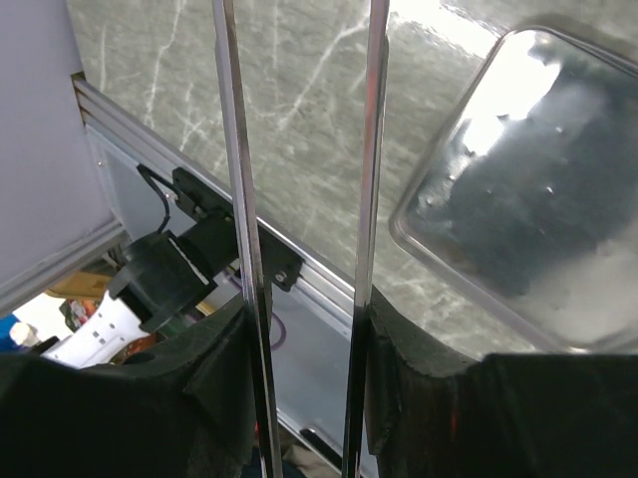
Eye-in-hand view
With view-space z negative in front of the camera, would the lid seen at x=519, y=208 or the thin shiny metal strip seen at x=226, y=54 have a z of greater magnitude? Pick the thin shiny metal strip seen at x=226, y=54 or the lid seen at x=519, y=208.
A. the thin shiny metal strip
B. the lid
B
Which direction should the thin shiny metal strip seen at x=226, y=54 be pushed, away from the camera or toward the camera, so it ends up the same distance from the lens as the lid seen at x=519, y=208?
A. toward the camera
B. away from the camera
B
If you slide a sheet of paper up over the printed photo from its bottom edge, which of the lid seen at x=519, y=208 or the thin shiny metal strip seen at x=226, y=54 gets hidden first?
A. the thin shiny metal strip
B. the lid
B
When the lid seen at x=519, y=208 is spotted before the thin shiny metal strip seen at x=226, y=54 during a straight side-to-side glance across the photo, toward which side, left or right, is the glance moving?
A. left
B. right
A
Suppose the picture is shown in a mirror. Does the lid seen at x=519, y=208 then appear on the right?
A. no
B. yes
A
